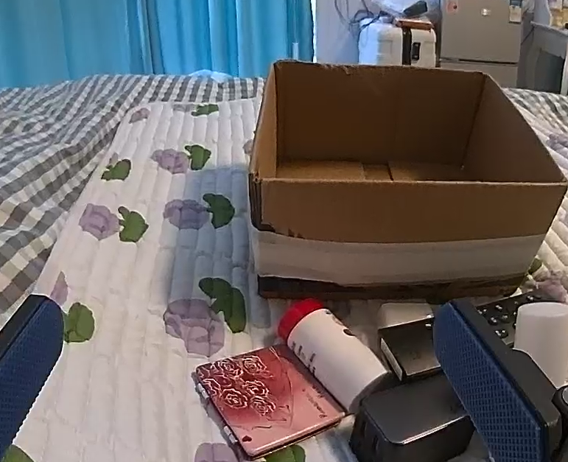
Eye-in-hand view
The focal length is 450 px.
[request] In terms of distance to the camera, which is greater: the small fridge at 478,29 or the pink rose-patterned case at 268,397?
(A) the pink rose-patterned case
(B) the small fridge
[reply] B
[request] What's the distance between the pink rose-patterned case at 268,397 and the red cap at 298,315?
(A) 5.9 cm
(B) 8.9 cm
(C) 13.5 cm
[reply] A
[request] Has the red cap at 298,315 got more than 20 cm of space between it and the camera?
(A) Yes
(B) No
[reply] A
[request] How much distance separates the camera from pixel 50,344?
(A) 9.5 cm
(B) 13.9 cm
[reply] A
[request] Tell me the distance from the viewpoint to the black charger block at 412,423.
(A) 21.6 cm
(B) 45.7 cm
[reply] A
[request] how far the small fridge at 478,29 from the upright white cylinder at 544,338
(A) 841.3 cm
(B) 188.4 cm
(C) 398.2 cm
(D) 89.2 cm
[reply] B
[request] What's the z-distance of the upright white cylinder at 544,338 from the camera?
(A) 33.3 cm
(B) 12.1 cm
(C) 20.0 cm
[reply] C
